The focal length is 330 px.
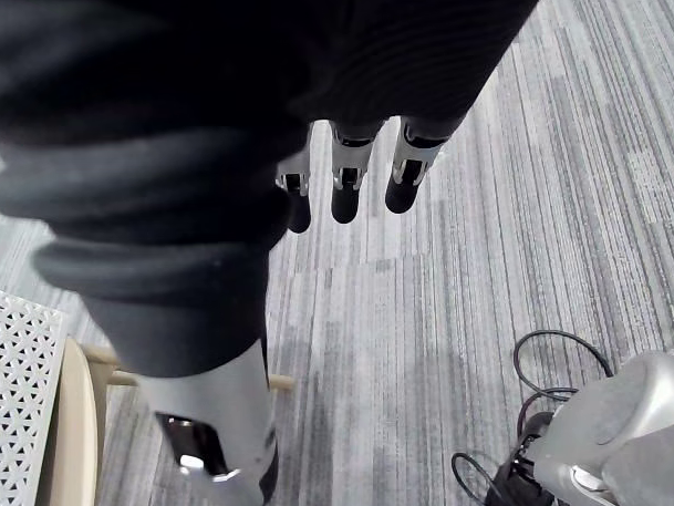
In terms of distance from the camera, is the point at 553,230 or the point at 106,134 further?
the point at 553,230

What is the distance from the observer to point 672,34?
0.678 metres

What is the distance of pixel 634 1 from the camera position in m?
0.746

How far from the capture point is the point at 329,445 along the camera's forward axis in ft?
1.964

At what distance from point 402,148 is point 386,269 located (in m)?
0.582

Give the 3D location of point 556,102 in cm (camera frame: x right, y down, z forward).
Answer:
(46.7, -32.0, 72.2)

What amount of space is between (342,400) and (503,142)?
0.634m

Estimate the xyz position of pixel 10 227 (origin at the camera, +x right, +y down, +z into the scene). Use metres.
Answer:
(-1.855, -0.145, 1.858)

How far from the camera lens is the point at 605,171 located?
0.620 m

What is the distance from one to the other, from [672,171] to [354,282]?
0.596 m

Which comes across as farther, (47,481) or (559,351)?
(559,351)

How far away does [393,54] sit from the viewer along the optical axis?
61 mm

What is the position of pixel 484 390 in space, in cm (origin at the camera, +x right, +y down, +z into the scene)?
(24.2, 22.6, 54.3)

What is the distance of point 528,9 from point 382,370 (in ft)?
2.038

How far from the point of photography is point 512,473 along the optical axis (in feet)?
1.521

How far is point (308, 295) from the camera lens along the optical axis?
0.764 metres

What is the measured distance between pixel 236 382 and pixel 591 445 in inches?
14.33

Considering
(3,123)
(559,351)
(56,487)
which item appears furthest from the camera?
(559,351)

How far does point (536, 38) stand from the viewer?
32.14 inches

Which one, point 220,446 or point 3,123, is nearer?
point 3,123

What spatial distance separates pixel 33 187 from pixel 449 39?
0.068 metres

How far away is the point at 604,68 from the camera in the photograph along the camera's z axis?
710 mm

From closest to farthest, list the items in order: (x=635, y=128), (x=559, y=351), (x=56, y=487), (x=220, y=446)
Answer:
(x=220, y=446)
(x=56, y=487)
(x=559, y=351)
(x=635, y=128)
